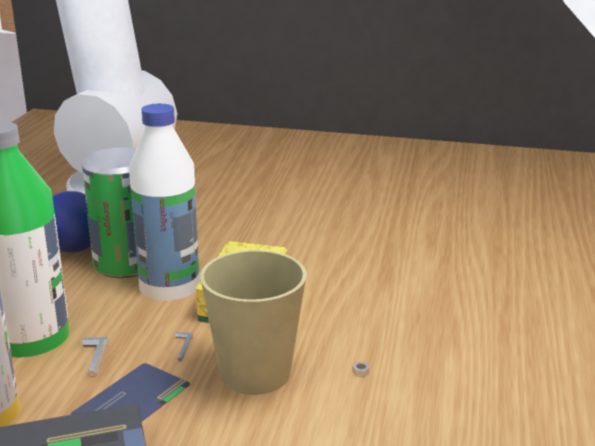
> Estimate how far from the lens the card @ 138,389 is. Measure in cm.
70.6 centimeters
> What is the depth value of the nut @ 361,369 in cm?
72.3 centimeters
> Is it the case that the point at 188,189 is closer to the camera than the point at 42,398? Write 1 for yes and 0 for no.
0
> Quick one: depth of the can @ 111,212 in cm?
84.0 centimeters
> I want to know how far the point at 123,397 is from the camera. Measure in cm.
69.7 centimeters
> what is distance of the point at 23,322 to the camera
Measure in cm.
73.5 centimeters
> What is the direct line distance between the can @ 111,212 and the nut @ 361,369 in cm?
29.9 centimeters
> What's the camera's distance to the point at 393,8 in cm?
118.9 centimeters
